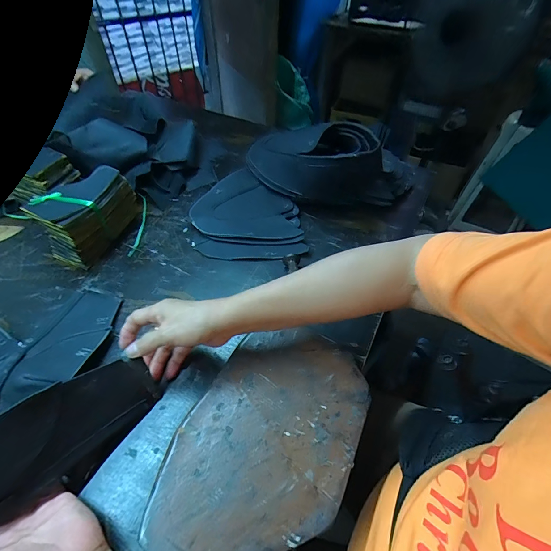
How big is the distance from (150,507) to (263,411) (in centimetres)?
13.4

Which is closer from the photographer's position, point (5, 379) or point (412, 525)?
point (412, 525)

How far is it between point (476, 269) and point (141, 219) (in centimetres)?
54.3

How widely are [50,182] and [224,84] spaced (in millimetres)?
1955

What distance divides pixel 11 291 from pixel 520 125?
1.68 m

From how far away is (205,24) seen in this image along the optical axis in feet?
6.32

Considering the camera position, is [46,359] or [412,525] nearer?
[412,525]

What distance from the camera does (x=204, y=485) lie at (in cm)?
29.7

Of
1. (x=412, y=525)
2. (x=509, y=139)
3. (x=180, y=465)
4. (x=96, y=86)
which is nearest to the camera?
(x=412, y=525)

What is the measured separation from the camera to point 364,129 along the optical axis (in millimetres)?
529

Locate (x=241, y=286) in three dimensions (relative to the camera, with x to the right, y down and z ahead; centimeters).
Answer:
(-5.4, 1.8, 48.8)

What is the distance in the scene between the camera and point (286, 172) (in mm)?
581

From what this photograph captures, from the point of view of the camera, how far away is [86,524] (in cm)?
26.7

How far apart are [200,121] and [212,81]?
5.047 feet

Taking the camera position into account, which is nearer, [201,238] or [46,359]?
[46,359]

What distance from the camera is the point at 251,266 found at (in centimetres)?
51.3

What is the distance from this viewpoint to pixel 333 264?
33.0 centimetres

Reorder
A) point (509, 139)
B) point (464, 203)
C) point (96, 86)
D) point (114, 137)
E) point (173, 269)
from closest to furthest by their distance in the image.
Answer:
point (173, 269) < point (114, 137) < point (96, 86) < point (509, 139) < point (464, 203)

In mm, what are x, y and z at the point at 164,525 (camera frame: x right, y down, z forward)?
(-99, 225, 275)

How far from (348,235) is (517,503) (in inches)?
17.02

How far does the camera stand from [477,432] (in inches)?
12.88

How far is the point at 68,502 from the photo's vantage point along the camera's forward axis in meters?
0.28

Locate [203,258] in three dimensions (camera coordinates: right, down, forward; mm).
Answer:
(-123, -29, 524)
